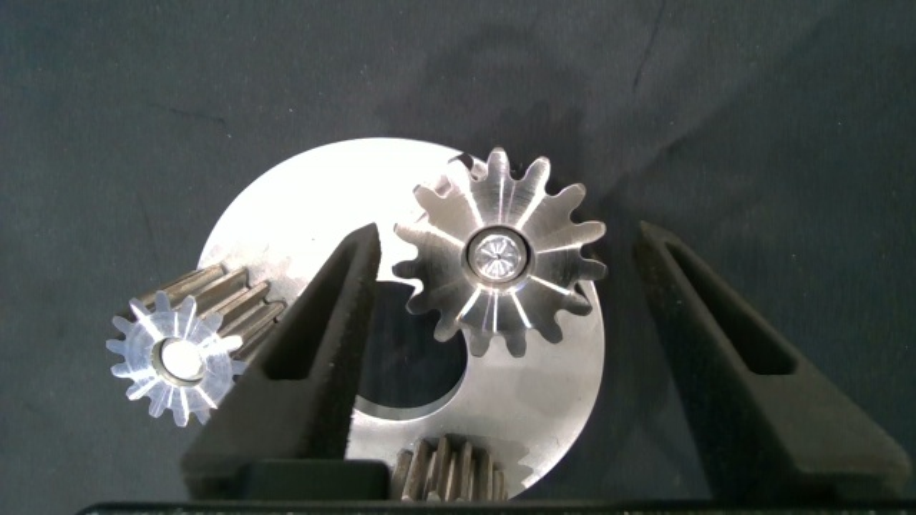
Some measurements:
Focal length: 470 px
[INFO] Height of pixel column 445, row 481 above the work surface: 23 millimeters
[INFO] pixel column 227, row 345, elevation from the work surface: 29 millimeters
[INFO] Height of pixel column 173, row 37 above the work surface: 0 millimeters
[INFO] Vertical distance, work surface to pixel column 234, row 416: 84 millimeters
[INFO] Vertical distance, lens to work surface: 143 millimeters
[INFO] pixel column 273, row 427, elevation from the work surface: 86 millimeters
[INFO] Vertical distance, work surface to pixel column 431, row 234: 31 millimeters
